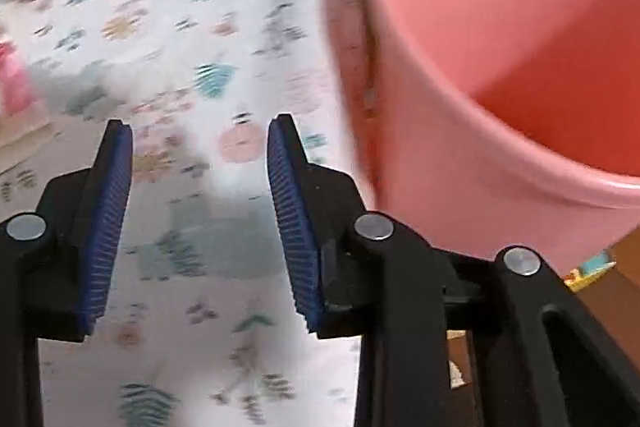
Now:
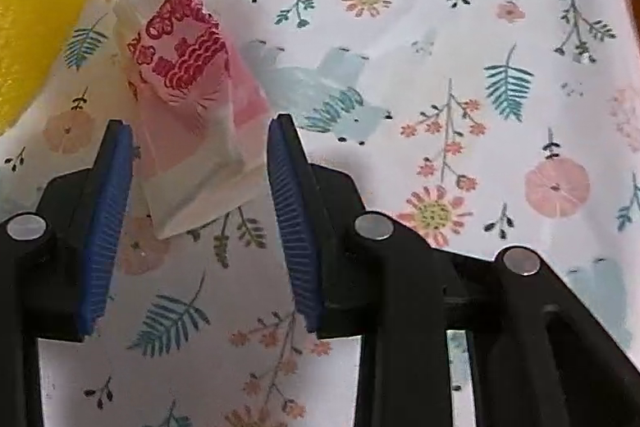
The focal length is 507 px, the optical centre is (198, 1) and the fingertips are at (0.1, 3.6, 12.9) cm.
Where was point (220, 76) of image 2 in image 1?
out of view
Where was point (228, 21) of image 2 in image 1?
[24, 48]
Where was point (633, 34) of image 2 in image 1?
[321, 34]
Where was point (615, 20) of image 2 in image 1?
[309, 25]
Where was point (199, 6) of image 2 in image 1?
out of view
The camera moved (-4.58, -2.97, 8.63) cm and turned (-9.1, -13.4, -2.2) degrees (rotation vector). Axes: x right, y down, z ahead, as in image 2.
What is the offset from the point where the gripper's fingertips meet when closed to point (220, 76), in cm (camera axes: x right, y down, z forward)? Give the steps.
In image 1: out of view, so can't triangulate
Depth ≈ 15.2 cm
Right of the camera = (x - centre x) × depth / focal length = (220 - 198) × 15.2 / 507 = 0.7 cm
Down from the camera = (y - centre y) × depth / focal length = (76 - 1) × 15.2 / 507 = 2.2 cm
Offset = (right, down, depth) - fingertips = (0.7, 2.2, 15.2) - (0.1, 3.6, 12.9) = (0.6, -1.4, 2.3) cm
If I closed now, would that point be between the fingertips? no
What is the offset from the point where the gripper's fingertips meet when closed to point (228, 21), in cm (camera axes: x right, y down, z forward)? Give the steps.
In image 1: (24, 48)
Lens distortion: too large to triangulate
Depth ≈ 21.2 cm
Right of the camera = (x - centre x) × depth / focal length = (228 - 198) × 21.2 / 507 = 1.3 cm
Down from the camera = (y - centre y) × depth / focal length = (21 - 1) × 21.2 / 507 = 0.8 cm
Offset = (right, down, depth) - fingertips = (1.3, 0.8, 21.2) - (0.1, 3.6, 12.9) = (1.2, -2.8, 8.3) cm
If I closed now, would that point be between the fingertips? no
